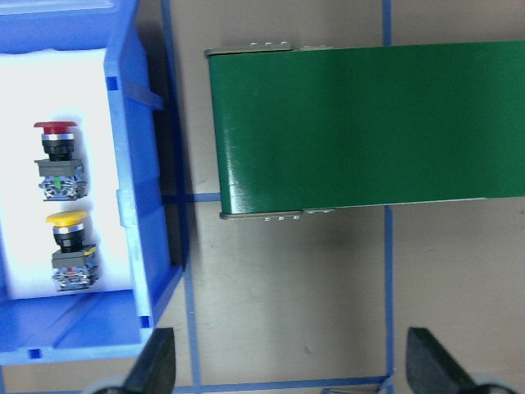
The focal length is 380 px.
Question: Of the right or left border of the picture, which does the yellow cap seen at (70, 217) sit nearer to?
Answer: left

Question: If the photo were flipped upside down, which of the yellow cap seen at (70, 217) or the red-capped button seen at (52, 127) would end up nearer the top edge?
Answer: the yellow cap

